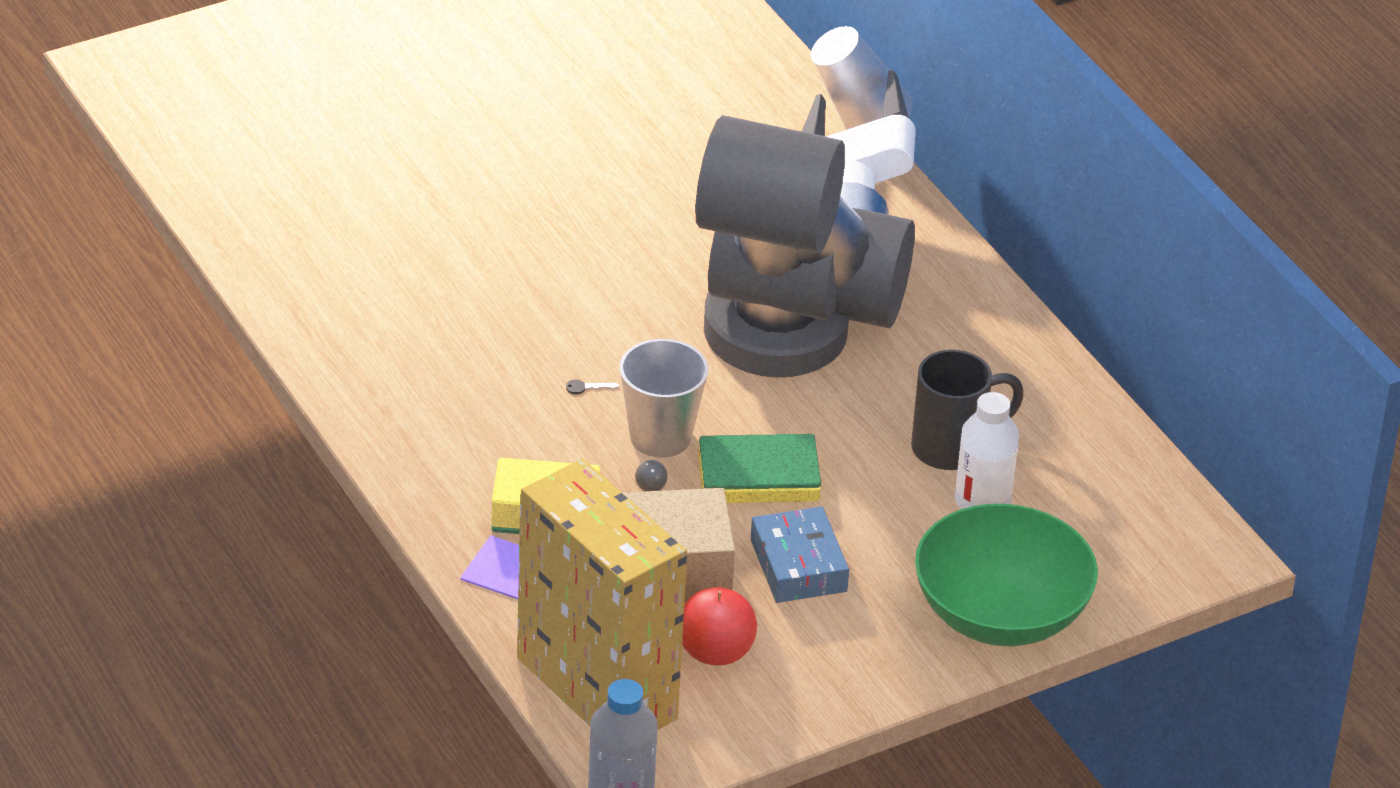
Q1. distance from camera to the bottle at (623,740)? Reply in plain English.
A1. The distance between the lens and the bottle at (623,740) is 3.82 m.

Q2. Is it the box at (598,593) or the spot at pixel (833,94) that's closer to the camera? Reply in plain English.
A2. Of the box at (598,593) and the spot at pixel (833,94), the shallower in depth is the box at (598,593).

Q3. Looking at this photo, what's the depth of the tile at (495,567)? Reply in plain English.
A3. The camera is separated from the tile at (495,567) by 4.11 m.

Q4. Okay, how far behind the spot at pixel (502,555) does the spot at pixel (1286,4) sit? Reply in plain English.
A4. The spot at pixel (1286,4) is farther from the camera than the spot at pixel (502,555) by 1.72 m.

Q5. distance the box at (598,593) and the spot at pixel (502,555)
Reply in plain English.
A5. The distance of the box at (598,593) from the spot at pixel (502,555) is about 0.29 m.

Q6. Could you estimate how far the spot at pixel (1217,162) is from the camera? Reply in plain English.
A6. From the lens, the spot at pixel (1217,162) is about 5.58 m away.

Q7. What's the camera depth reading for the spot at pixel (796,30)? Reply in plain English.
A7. Seen from the camera, the spot at pixel (796,30) lies at a depth of 4.88 m.

